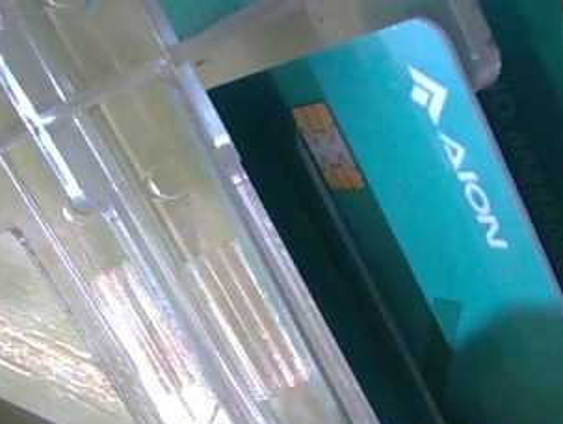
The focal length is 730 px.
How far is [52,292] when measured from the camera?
0.535 feet

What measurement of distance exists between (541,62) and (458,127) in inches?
0.48

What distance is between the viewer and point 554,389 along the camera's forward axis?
7.2 centimetres

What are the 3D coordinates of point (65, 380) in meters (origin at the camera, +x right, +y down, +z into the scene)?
(-0.048, 0.038, 0.170)

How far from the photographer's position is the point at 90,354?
0.168 m

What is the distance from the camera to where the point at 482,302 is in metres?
0.074

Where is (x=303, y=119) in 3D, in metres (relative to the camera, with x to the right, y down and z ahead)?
(0.003, -0.011, 0.084)

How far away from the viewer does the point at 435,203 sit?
7.2 cm

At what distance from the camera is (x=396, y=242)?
82mm

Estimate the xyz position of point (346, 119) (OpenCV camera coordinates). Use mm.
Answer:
(7, -10, 77)

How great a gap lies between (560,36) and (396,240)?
0.029 meters

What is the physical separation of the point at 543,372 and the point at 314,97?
0.124ft

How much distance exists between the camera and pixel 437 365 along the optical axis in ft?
0.289

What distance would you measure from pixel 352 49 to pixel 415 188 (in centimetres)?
1.5

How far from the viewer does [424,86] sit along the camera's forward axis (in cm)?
6.3

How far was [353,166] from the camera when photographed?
0.265 feet

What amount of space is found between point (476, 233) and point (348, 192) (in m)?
0.020
